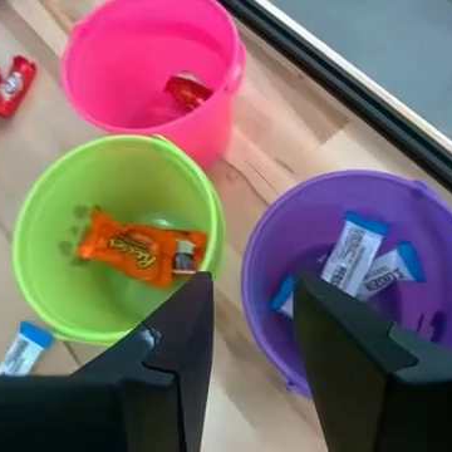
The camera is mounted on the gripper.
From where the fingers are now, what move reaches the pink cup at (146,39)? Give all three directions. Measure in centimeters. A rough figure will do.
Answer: 9cm to the left, 8cm up and 33cm forward
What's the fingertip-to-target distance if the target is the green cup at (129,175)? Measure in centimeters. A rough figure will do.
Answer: about 26cm
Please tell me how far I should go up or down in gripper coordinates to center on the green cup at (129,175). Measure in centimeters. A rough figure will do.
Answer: 3cm down
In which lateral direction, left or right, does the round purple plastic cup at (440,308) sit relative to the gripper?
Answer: right
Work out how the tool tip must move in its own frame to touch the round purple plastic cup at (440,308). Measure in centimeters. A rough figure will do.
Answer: 14cm to the right, 10cm down and 15cm forward
